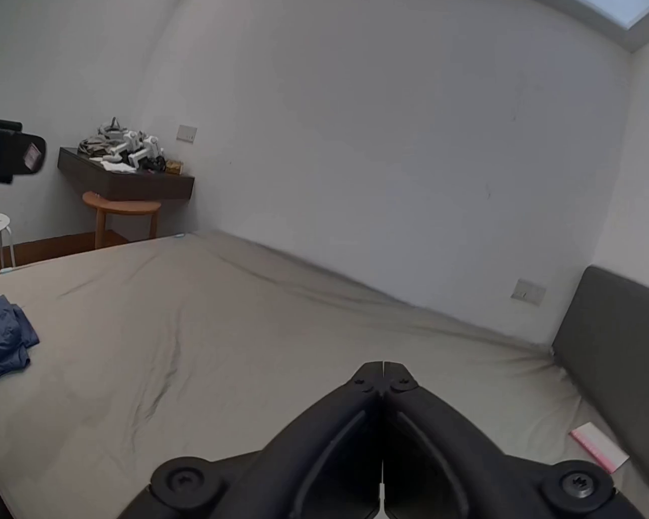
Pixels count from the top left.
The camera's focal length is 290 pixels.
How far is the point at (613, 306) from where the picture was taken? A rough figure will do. about 0.7 m
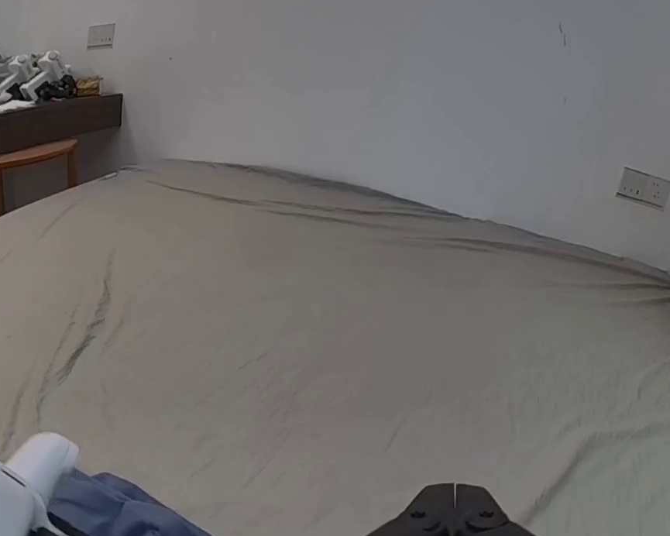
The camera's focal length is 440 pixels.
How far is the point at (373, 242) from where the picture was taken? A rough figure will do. about 1.1 m
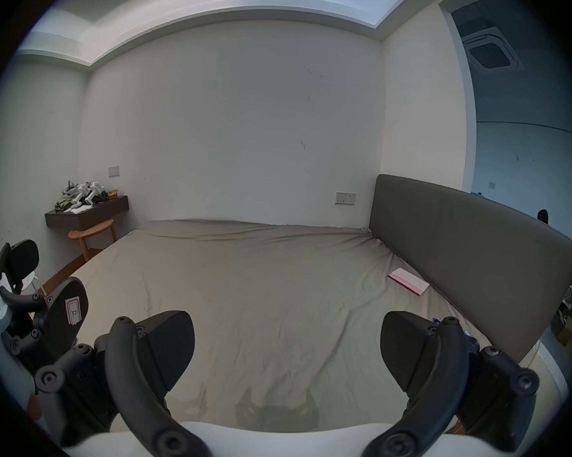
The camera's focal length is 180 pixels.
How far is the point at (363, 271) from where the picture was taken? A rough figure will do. about 0.9 m
